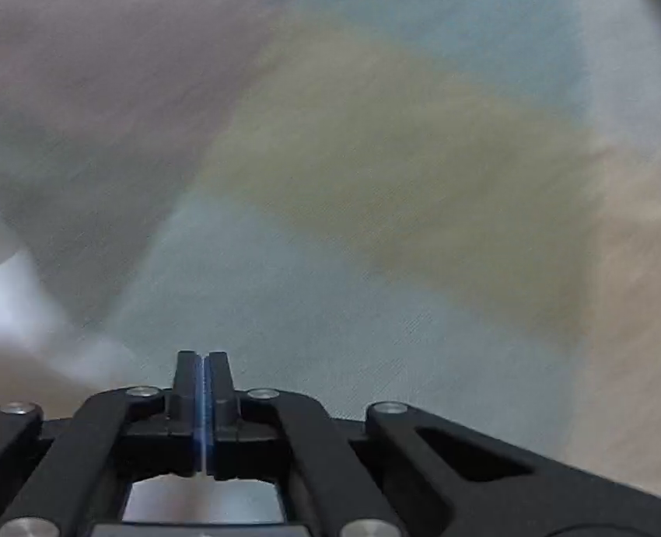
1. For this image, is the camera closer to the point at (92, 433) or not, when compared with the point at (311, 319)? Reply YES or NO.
YES
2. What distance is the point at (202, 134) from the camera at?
About 0.208 metres.
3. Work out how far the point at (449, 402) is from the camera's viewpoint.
Depth: 0.187 metres.
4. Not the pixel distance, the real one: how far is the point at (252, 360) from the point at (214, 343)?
Just about 0.013 metres.
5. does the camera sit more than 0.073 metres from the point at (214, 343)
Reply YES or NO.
YES
